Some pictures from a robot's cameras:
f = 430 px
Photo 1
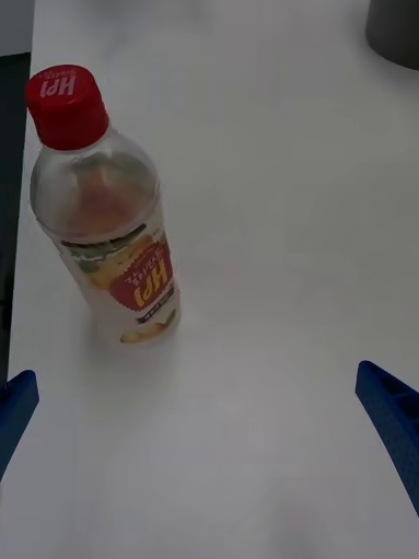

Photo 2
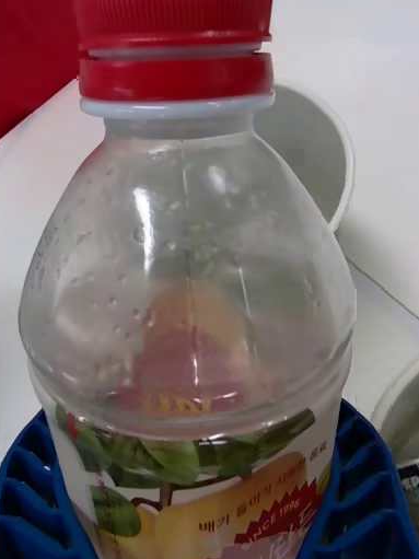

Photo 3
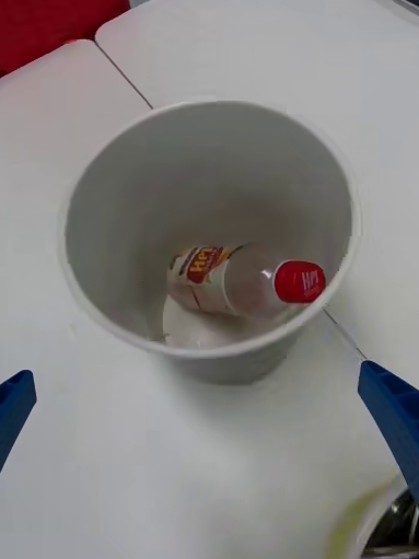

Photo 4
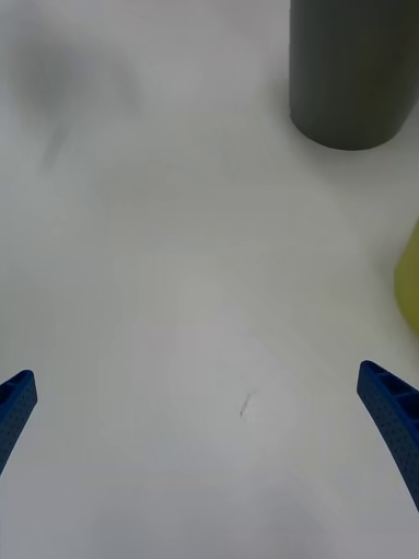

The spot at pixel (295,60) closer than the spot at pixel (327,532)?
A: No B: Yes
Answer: A
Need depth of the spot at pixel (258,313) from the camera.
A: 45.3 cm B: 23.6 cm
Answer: A
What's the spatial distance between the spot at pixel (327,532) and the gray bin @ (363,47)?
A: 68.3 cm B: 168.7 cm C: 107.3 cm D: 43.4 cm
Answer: D
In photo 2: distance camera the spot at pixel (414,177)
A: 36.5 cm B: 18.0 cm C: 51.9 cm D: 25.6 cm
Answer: C
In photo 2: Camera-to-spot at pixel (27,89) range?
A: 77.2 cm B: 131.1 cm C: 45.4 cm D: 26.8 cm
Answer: A
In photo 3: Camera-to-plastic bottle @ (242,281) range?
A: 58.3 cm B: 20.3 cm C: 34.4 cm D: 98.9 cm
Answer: C
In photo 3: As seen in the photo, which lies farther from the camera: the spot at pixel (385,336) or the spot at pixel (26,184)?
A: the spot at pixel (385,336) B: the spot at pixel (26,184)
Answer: B
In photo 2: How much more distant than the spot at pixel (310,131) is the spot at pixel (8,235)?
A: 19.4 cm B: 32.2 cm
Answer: B
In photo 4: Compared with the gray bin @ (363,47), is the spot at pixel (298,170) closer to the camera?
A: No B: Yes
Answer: A
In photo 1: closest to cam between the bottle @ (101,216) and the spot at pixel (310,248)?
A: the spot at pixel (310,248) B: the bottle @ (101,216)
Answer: B
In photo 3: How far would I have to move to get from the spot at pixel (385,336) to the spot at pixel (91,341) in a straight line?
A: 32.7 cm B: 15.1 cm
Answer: A
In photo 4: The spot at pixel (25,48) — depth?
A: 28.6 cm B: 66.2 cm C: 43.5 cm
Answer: B
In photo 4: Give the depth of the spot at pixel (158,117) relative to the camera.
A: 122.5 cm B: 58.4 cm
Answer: B
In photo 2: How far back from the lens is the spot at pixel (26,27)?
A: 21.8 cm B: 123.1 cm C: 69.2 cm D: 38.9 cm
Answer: C
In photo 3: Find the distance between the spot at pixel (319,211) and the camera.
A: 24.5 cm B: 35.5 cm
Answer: B
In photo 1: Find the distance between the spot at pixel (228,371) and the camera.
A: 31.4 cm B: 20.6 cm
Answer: A
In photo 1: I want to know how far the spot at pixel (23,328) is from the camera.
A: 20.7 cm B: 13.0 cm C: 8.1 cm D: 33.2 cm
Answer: D
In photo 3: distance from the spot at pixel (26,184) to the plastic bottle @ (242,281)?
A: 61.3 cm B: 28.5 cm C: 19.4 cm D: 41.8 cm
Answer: D
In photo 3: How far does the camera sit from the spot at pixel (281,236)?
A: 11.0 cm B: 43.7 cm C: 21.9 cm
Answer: B
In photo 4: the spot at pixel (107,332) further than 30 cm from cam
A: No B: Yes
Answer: B
